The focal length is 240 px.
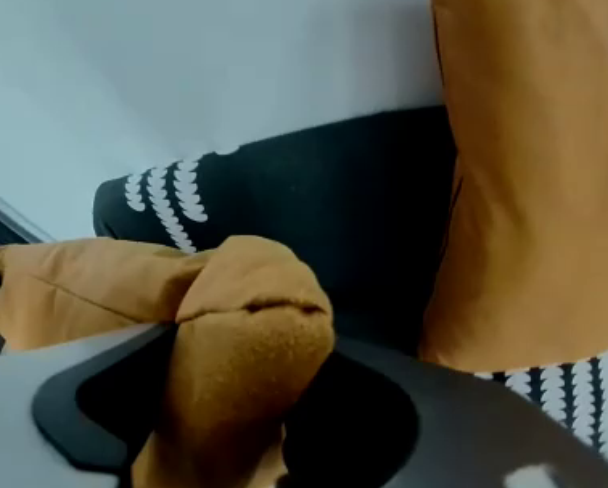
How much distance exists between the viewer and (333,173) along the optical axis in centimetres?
30.1

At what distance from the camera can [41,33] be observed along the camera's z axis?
0.125 m

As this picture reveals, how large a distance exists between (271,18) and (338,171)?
19.0 centimetres

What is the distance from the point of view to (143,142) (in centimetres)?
32.0

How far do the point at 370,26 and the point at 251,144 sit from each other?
208mm

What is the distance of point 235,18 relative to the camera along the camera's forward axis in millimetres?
186

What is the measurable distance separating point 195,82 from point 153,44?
2.84 inches

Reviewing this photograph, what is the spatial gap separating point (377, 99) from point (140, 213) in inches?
15.92

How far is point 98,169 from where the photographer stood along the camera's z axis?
1.201 feet

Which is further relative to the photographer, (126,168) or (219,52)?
(126,168)

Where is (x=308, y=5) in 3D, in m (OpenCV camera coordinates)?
(0.021, -0.234, 0.183)

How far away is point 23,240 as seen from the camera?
738mm

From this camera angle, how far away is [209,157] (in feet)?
1.071

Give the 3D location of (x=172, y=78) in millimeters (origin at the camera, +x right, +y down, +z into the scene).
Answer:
(-156, -213, 235)

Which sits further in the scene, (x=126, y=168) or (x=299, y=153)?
(x=126, y=168)

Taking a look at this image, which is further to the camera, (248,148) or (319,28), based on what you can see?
(248,148)

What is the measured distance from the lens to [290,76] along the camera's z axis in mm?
251

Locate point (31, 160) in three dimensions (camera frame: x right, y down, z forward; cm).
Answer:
(-63.3, -19.0, 31.9)

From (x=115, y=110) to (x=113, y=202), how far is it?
184 mm

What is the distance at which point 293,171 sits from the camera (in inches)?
12.08

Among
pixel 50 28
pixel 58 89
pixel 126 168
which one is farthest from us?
pixel 126 168

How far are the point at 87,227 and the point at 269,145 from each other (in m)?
0.706

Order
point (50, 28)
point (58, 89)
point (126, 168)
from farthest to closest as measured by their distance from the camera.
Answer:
point (126, 168) > point (58, 89) > point (50, 28)
